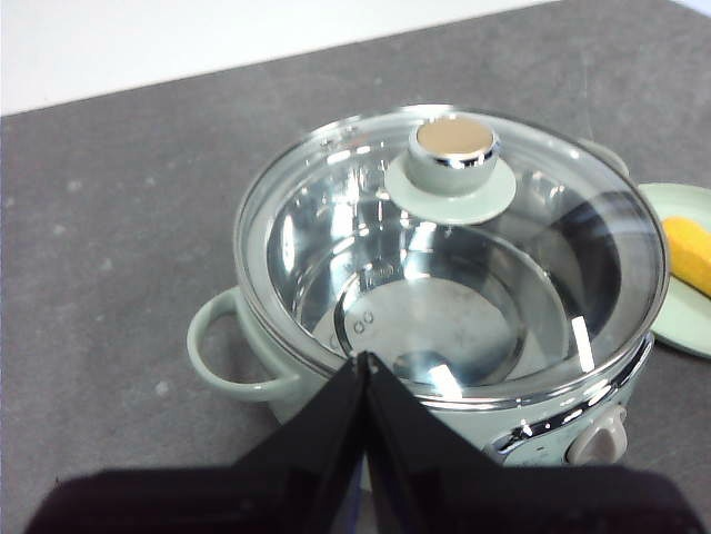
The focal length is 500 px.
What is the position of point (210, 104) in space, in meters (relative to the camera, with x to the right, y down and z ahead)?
(-0.201, -0.215, 0.665)

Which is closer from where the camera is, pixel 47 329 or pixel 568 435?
pixel 568 435

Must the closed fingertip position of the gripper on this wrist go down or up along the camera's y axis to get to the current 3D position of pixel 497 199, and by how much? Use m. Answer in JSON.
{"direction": "up", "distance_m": 0.061}

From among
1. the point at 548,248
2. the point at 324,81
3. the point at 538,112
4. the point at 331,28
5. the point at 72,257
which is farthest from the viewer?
the point at 331,28

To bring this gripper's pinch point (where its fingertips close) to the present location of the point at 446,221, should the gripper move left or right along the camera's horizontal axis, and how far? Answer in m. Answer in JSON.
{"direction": "right", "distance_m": 0.040}

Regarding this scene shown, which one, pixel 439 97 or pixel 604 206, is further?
pixel 439 97

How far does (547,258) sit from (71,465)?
1.154 ft

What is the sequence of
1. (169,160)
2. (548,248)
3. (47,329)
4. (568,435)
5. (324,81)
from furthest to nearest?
(324,81)
(169,160)
(47,329)
(548,248)
(568,435)

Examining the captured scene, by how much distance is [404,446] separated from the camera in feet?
0.275

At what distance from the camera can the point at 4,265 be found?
472mm

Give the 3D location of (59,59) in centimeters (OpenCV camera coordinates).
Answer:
(-38.5, -26.3, 63.9)

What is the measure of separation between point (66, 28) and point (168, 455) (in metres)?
0.554

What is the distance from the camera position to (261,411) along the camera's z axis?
0.369 m

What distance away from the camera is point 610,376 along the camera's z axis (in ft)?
0.768

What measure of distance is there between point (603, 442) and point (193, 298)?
333mm

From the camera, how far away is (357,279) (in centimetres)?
36.7

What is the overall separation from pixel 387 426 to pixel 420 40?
78.6 centimetres

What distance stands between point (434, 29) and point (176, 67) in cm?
39.9

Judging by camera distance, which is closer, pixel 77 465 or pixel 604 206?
pixel 604 206

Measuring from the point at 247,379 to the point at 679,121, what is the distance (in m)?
0.574

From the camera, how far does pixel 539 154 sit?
345mm

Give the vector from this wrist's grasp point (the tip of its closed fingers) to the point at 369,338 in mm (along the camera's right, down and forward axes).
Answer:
(4, 22, 215)

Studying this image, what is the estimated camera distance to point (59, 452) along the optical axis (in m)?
0.350

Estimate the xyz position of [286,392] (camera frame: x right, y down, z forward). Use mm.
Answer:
(-38, 61, 247)

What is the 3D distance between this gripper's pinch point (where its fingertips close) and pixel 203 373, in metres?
0.140

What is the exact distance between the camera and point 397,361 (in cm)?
33.6

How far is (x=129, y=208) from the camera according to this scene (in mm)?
524
